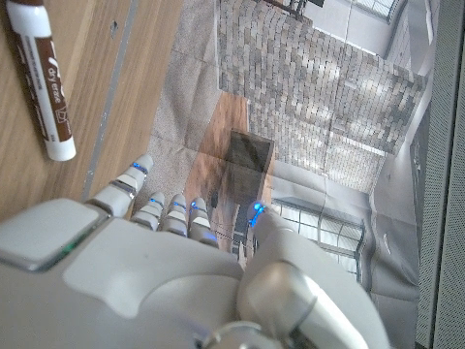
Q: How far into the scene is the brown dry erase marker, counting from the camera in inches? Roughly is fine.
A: about 4 in
